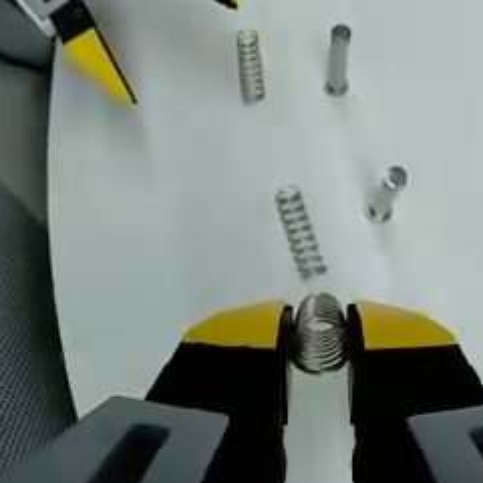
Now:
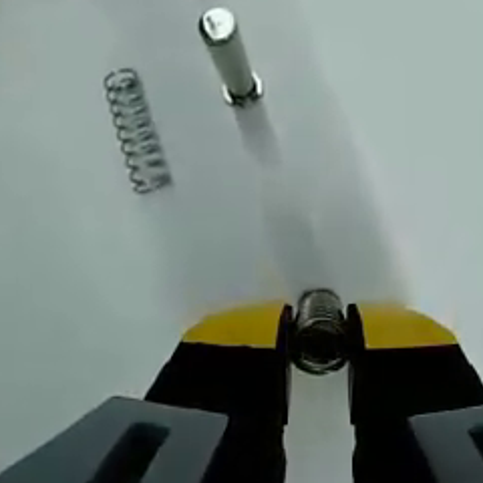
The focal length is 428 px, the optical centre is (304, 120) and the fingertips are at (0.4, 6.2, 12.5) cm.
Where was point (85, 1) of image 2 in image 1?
[247, 121]
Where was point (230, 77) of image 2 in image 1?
[374, 200]
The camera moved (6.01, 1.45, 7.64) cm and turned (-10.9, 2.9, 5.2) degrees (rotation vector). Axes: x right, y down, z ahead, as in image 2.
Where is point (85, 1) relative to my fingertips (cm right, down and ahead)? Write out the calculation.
In image 1: (247, 121)
Lens distortion: too large to triangulate
Estimated depth ≈ 19.4 cm
Right of the camera ≈ -11.3 cm
Down from the camera ≈ -6.2 cm
From the fingertips = (right, down, depth) − fingertips = (-11.3, -6.2, 19.4) − (0.4, 6.2, 12.5) = (-11.7, -12.4, 6.9) cm
Between the fingers? no
